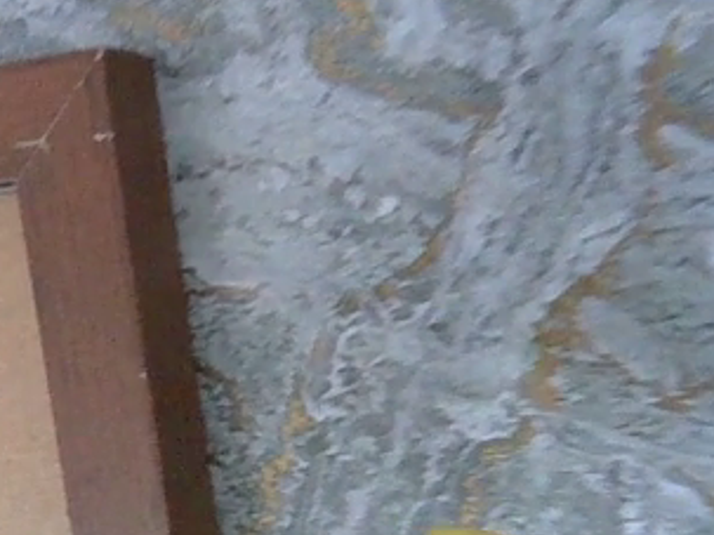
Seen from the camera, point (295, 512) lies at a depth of 5.1 in.
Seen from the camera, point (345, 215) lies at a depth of 4.8 in.
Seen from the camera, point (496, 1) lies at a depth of 4.4 in.
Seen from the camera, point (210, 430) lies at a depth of 5.0 in.
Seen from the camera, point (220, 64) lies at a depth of 4.7 in.
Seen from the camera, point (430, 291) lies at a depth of 4.7 in.
